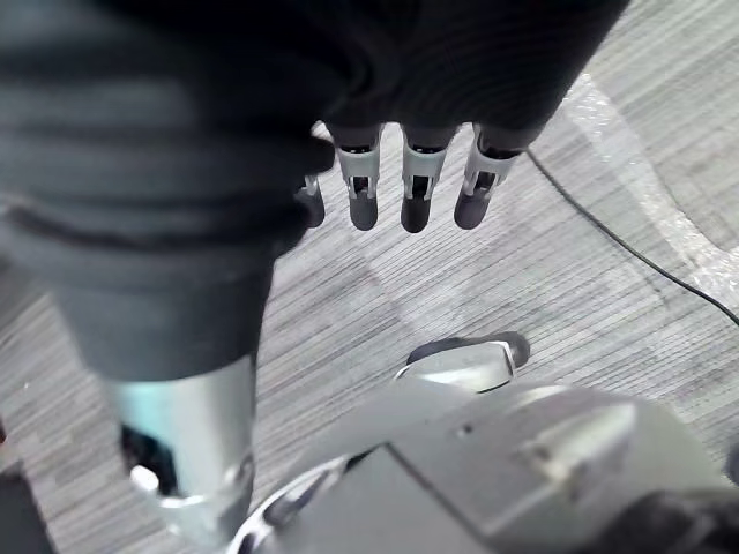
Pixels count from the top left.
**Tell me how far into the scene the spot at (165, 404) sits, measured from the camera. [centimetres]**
Looks like 7.1 centimetres.

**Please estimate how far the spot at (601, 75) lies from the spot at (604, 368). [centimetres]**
43.3 centimetres

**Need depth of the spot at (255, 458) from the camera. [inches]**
I'd say 25.2 inches.

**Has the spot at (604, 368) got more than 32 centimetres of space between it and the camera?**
Yes

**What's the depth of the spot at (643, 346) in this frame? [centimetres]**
About 49.3 centimetres from the camera.

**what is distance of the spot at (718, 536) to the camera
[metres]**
Its depth is about 0.097 metres.

